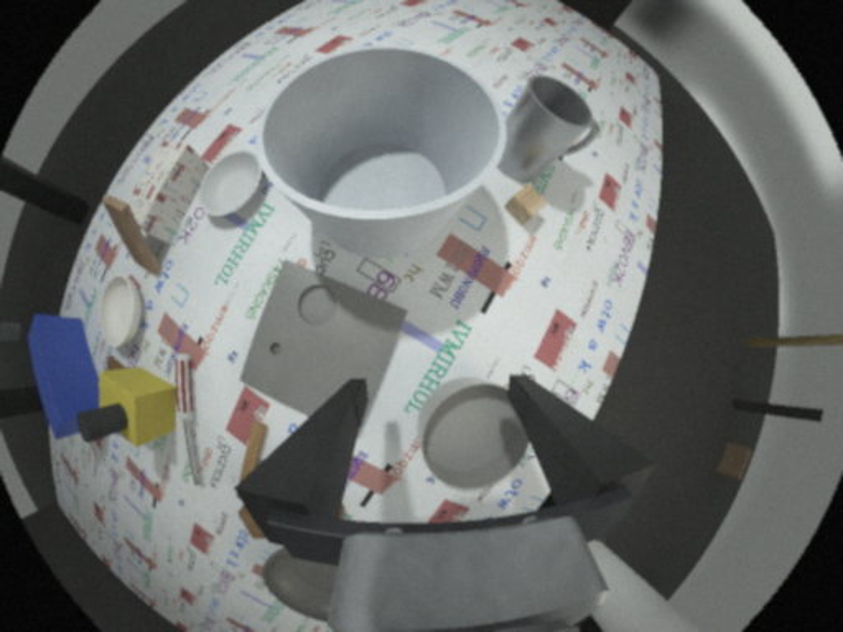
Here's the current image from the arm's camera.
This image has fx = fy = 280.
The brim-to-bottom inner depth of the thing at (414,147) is 111 mm.
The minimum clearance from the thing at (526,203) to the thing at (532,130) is 16 mm.
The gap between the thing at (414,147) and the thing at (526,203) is 52 mm.
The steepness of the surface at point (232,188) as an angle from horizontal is 1°.
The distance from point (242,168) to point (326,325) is 195 mm.
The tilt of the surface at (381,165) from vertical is 90°.
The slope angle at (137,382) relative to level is 90°.
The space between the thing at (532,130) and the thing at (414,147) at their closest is 50 mm.
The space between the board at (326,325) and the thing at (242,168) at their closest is 71 mm.
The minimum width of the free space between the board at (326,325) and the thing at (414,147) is 27 mm.
